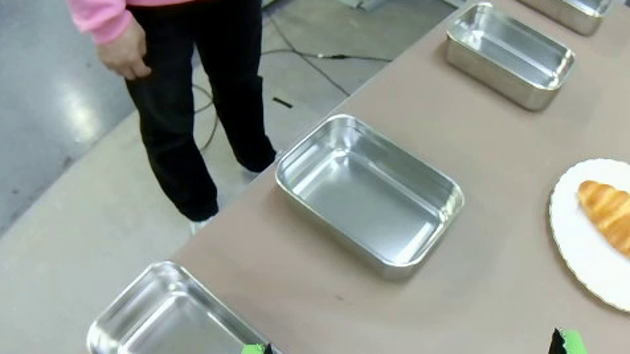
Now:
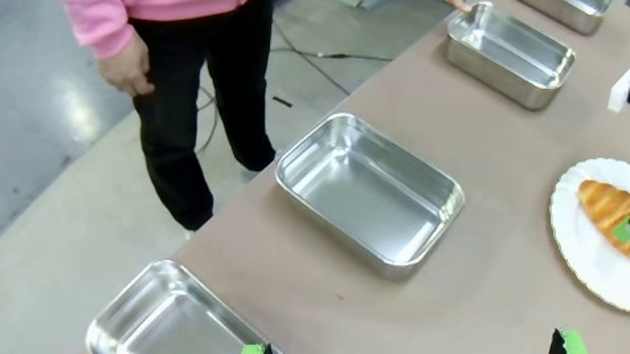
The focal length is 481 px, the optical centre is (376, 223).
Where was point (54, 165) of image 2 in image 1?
[56, 166]
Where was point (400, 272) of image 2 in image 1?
[400, 273]
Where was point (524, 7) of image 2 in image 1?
[524, 8]
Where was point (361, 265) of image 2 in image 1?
[361, 266]
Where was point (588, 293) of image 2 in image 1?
[587, 294]
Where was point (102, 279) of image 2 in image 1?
[103, 280]
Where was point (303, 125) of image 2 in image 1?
[303, 126]
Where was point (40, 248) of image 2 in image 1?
[41, 249]
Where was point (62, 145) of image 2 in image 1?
[64, 146]
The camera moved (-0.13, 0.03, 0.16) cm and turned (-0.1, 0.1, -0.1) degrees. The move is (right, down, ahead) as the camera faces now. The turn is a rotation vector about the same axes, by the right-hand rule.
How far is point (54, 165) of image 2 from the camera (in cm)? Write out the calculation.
Match in image 1: (56, 166)
Lens distortion: too large to triangulate
Depth ≈ 158.7 cm
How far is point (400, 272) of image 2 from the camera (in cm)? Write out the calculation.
Match in image 1: (400, 273)
Lens distortion: small
With the camera's turn undone = (400, 273) rotated by (0.1, -0.1, 0.1) degrees = (399, 272)
Parallax in x = 399 − 400 = -1 px, too small to triangulate
Depth ≈ 48.2 cm
